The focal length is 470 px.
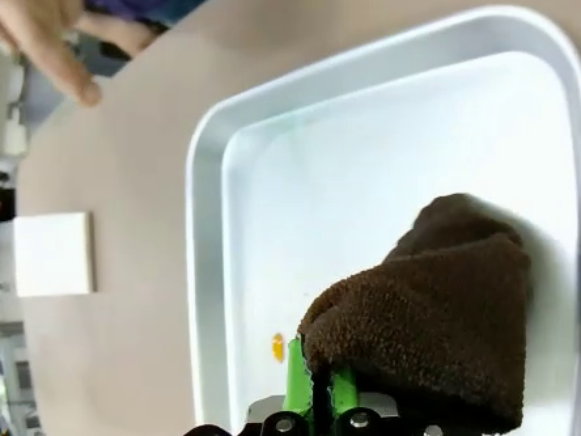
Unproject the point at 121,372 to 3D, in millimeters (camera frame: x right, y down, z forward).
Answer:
(-211, 190, 548)

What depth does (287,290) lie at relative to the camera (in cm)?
33.5

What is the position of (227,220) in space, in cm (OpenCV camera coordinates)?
(-5.1, 0.2, 38.1)

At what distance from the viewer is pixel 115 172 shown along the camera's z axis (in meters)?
0.55

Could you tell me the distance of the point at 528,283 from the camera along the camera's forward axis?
0.21 meters

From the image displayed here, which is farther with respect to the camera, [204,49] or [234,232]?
[204,49]

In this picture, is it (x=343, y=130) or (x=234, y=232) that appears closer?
(x=343, y=130)

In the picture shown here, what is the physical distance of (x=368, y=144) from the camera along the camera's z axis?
0.938ft

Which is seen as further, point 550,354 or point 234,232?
point 234,232

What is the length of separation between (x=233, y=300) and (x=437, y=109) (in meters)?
0.22

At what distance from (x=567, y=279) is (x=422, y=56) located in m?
0.14

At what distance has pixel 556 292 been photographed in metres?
0.20

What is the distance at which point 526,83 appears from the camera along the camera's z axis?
0.701ft

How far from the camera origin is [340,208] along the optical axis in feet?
0.99

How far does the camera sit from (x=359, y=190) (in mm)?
291

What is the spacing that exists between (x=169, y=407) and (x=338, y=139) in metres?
0.34

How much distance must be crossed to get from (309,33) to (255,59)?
59 mm

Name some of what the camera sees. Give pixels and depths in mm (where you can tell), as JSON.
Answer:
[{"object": "cloth", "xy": [448, 304]}, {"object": "tray", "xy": [202, 180], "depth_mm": 379}]
